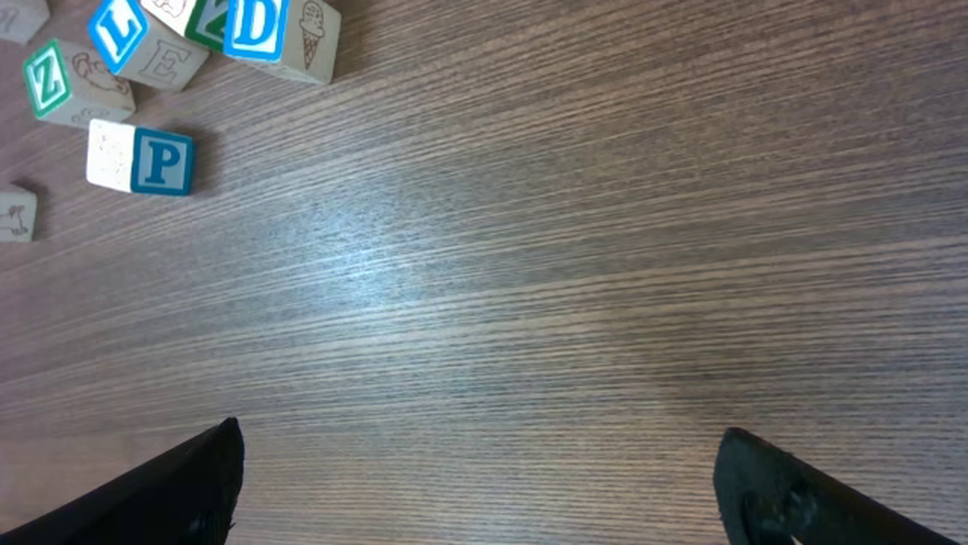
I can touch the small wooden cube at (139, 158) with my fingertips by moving 153mm left, 27mm up and 147mm forward.
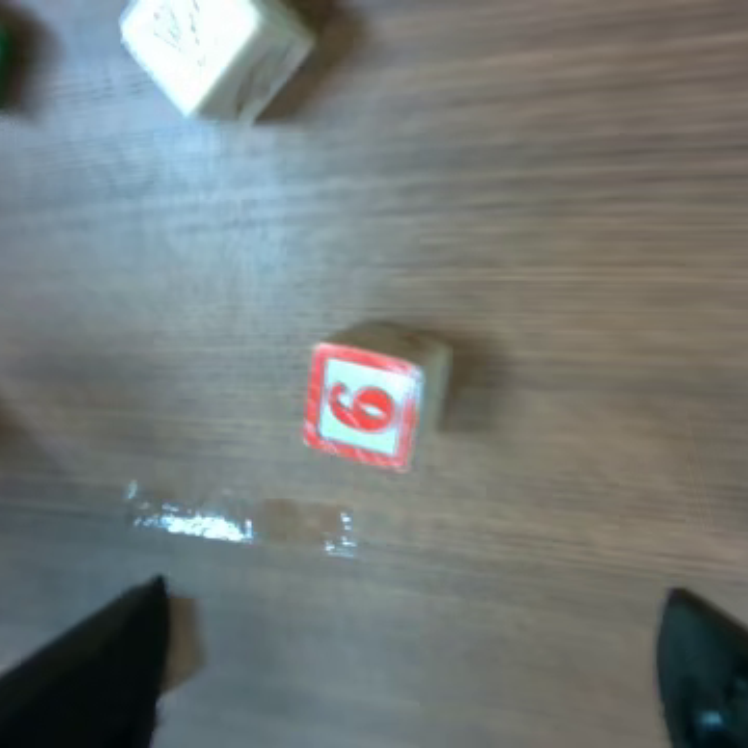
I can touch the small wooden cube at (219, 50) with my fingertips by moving 51mm left, 75mm up and 119mm forward.
